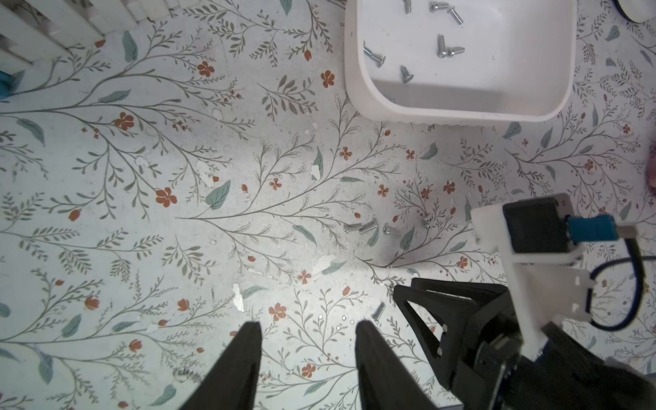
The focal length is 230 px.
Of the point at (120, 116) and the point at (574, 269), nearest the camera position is the point at (574, 269).
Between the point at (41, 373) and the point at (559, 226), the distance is 43 centimeters.
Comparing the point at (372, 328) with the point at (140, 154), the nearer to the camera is the point at (372, 328).
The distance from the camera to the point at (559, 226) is 13 centimeters.
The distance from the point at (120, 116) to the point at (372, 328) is 27 centimeters.
